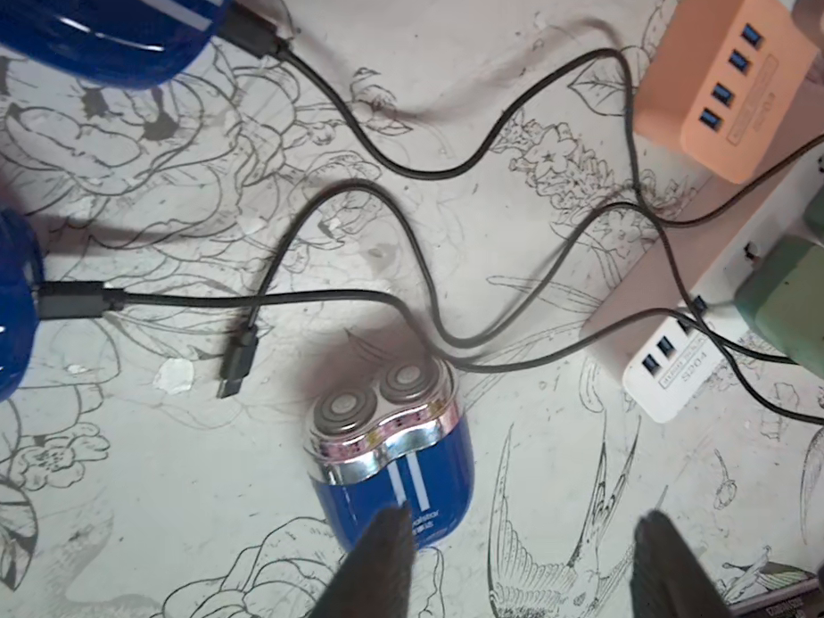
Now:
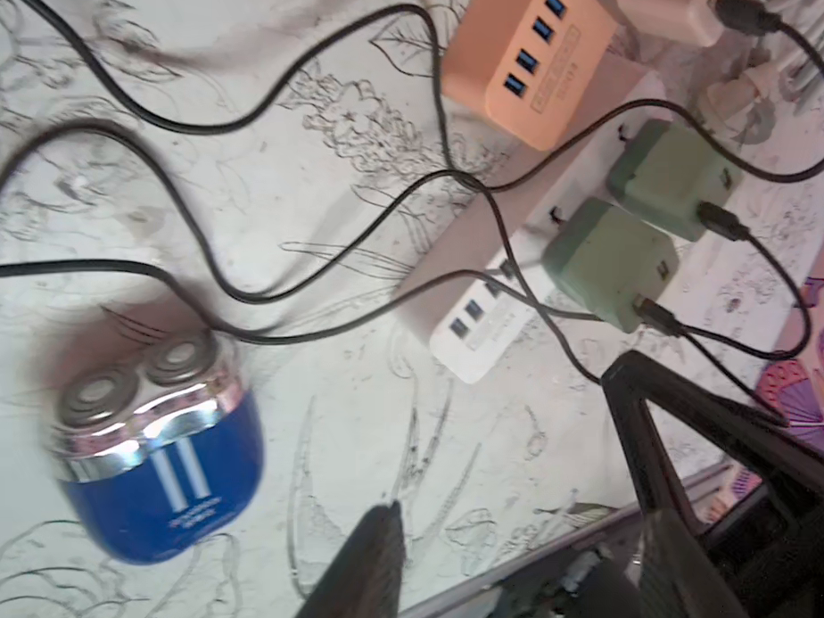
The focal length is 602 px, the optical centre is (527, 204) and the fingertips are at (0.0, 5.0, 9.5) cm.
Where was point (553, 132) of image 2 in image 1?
[749, 165]
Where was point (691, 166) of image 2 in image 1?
out of view
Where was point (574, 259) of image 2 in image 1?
[771, 299]
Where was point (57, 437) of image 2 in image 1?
[315, 442]
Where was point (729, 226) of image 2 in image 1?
out of view
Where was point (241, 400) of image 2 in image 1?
[457, 423]
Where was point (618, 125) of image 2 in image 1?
[818, 155]
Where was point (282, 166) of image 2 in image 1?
[490, 206]
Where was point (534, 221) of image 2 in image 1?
[727, 258]
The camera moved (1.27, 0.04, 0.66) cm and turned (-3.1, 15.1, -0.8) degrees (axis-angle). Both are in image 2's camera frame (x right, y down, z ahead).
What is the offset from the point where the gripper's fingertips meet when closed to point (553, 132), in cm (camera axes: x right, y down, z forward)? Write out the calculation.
Same point in image 1: (749, 165)
Lens distortion: small
Without the rotation = (749, 165) rotated by (3.1, -15.1, 0.8) degrees = (582, 137)
Shift in x = 582 - 553 = 29 px
Pixels from centre = 582 - 527 = 55 px
Depth = (focal length · move right - pixels from centre · move ahead) / shift = (602 · 1.27 - 55 · 0.66) / 29 = (764.54 - 36.3) / 29 = 728.24 / 29 = 25.1 cm
Right of the camera ≈ 1.1 cm
Down from the camera ≈ -2.8 cm
From the fingertips = (right, down, depth) - fingertips = (1.1, -2.8, 25.1) - (0.0, 5.0, 9.5) = (1.1, -7.8, 15.6) cm
Between the fingers? no
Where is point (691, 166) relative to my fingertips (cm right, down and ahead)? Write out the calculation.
Same point in image 1: out of view, so can't triangulate
Depth by eye ≈ 26.5 cm
Right of the camera = (x - centre x) · depth / focal length = (691 - 527) · 26.5 / 602 = 7.2 cm
Down from the camera = (y - centre y) · depth / focal length = (166 - 204) · 26.5 / 602 = -1.7 cm
From the fingertips = (right, down, depth) - fingertips = (7.2, -1.7, 26.5) - (0.0, 5.0, 9.5) = (7.2, -6.7, 17.0) cm
Between the fingers? no
